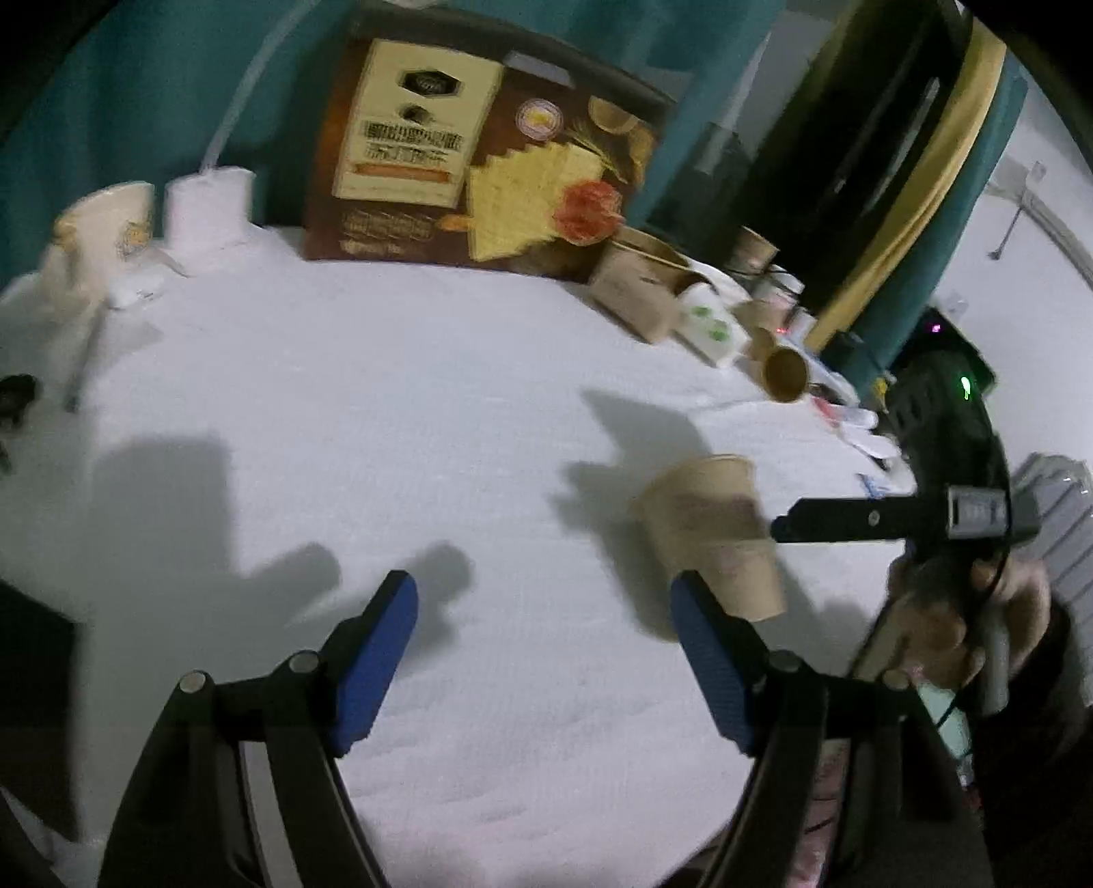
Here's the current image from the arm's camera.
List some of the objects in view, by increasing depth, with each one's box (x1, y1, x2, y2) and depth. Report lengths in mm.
1. brown paper cup: [636, 456, 786, 622]; 194 mm
2. brown paper bag: [590, 251, 679, 344]; 396 mm
3. brown paper cup: [760, 347, 809, 403]; 460 mm
4. brown paper cup: [732, 299, 785, 331]; 524 mm
5. brown paper cup: [724, 227, 778, 275]; 606 mm

